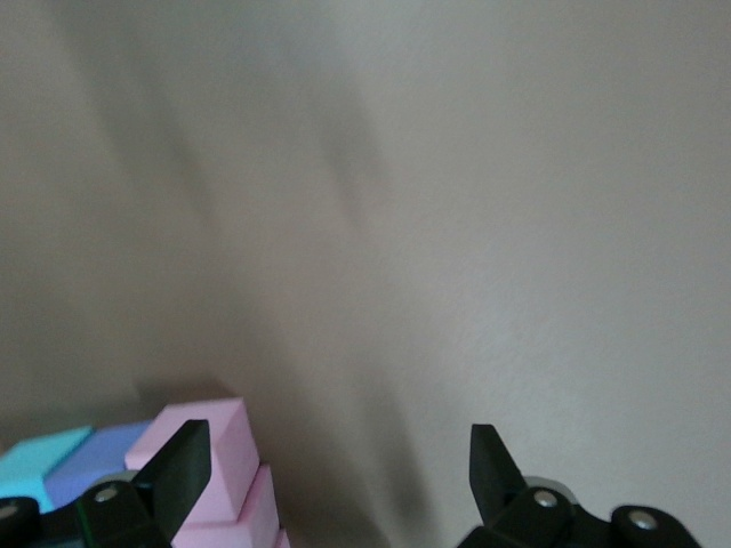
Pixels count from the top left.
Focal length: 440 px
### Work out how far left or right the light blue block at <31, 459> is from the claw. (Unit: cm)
Left: 23.5 centimetres.

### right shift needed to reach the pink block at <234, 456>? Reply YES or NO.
NO.

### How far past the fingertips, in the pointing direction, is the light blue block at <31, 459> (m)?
Around 0.147 metres.

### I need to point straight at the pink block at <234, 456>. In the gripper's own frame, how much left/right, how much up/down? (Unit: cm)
Left: 8.3 centimetres; down: 7.3 centimetres.

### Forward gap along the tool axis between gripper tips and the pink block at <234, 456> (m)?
Around 0.136 metres.

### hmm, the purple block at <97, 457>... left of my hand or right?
Left.

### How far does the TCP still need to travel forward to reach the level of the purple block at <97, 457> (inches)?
Around 5.3 inches.

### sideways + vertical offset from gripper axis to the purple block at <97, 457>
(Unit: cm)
Left: 18.0 centimetres; down: 7.5 centimetres.

